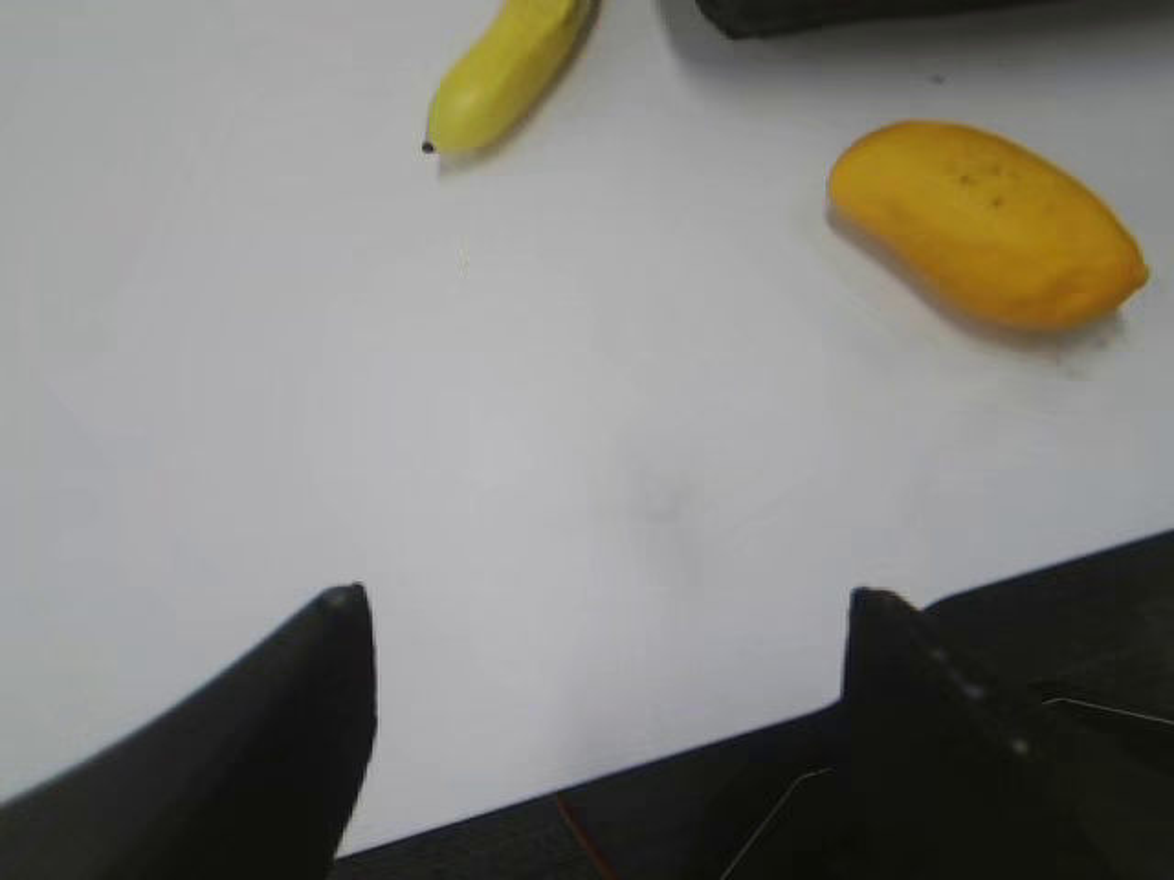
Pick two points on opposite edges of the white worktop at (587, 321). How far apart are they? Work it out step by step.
True span ~ 35.8 cm
Opposite edges: (587, 46), (587, 776)
Span in the image = 776 - 46 = 730 px
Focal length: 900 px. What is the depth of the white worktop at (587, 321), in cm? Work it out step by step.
Depth = focal length * true span / span in the image = 900 * 35.8 / 730 = 44.1 cm
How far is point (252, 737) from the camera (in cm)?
8.3
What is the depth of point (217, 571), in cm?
39.0
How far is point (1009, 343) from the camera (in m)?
0.41
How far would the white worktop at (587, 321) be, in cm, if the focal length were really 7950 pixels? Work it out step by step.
Depth = focal length * true span / span in the image = 7950 * 35.8 / 730 = 389.9 cm
